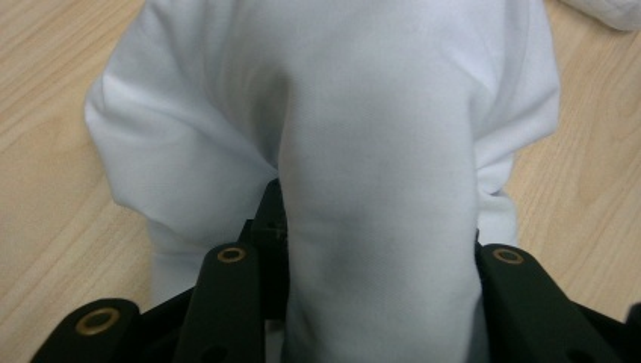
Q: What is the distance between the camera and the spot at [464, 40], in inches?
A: 2.6 in
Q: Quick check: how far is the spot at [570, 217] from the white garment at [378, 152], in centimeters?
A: 12.8 cm
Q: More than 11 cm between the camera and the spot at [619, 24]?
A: Yes
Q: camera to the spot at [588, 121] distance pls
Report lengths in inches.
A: 5.9 in
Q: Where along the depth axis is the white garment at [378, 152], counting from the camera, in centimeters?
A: 5.8 cm
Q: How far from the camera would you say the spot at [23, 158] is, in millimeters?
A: 117 mm
